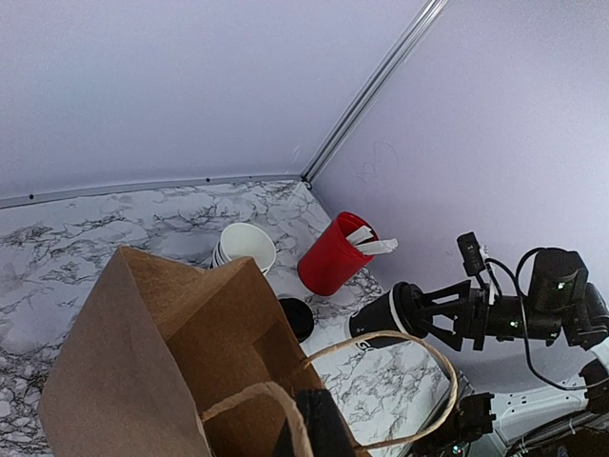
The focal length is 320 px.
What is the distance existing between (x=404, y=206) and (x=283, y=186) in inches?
12.96

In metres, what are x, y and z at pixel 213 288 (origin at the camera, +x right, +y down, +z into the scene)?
(-0.074, 0.041, 0.237)

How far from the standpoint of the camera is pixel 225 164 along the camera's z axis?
75.2 centimetres

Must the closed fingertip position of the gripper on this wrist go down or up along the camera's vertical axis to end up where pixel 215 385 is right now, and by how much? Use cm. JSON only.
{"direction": "down", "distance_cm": 6.9}

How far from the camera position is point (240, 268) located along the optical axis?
244mm

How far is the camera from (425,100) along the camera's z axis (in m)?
0.71

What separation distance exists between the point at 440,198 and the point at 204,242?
0.55 m

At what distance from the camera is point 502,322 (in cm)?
34.7

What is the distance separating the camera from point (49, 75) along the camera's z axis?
32.9 centimetres

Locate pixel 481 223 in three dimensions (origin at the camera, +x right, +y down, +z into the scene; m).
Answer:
(0.397, -0.027, 0.676)

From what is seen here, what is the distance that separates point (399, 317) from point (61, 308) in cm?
48.7

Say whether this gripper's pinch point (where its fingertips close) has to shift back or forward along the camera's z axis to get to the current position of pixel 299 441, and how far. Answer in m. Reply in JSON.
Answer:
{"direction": "back", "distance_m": 0.029}

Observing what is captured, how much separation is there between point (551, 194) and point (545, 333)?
384 millimetres

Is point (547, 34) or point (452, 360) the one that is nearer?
point (547, 34)

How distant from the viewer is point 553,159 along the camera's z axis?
53.7cm

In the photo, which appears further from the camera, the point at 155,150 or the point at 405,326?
the point at 155,150

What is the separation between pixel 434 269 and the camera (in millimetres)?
774

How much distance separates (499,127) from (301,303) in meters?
0.57

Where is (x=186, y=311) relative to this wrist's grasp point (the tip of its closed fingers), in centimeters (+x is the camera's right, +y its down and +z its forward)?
(-9.8, 0.8, 14.3)

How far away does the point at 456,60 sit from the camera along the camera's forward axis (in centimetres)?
64.0

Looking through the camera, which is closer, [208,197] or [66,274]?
[66,274]

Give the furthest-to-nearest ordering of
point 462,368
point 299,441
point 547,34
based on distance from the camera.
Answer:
point 462,368, point 547,34, point 299,441

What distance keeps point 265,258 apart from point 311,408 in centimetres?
40.0

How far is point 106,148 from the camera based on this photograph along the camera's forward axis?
504 mm

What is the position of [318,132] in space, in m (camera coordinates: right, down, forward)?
(0.022, -0.283, 0.865)

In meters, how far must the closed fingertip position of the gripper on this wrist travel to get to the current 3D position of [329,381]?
0.50

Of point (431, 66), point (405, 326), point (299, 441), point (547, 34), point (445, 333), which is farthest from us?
point (431, 66)
